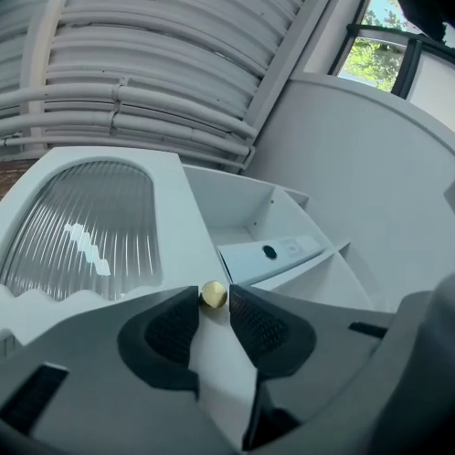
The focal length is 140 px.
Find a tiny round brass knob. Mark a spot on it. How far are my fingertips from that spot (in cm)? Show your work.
Where the fingertips would meet: at (225, 281), depth ≈ 11.0 cm
Tiny round brass knob: at (213, 295), depth ≈ 9.1 cm
Ahead = object depth − fingertip depth = 9.1 − 11.0 = -1.9 cm
Right of the fingertips ≈ -1.0 cm
Down from the fingertips ≈ 0.2 cm
Straight-line distance = √(ahead² + right² + down²) = √((-1.9)² + (-1.0)² + 0.2²) = 2.2 cm
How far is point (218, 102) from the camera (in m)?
1.063
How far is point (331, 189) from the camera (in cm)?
69.3
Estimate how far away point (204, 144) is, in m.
0.941
